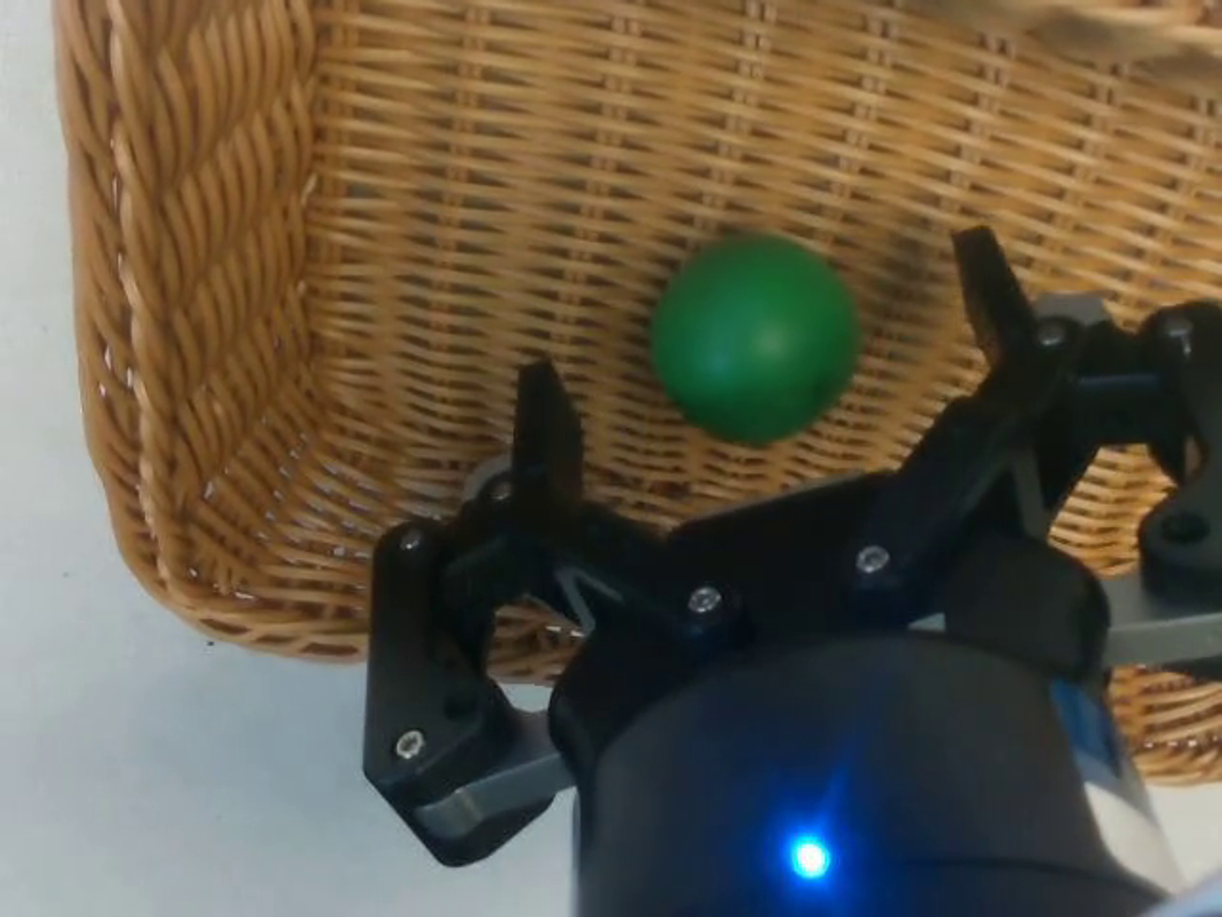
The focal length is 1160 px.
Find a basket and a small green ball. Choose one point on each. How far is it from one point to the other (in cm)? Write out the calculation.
Basket: at (350, 209), depth ≈ 24.8 cm
Small green ball: at (757, 335), depth ≈ 22.9 cm
Difference across the image ≈ 8.9 cm
Depth difference = 24.8 - 22.9 = 1.9 cm
Straight-line distance = sqrt(difference across the image^2 + depth difference^2) = sqrt(8.9^2 + 1.9^2) = 9.1 cm
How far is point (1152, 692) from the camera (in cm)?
30.3
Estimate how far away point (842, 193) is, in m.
0.248
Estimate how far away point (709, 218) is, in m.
0.250
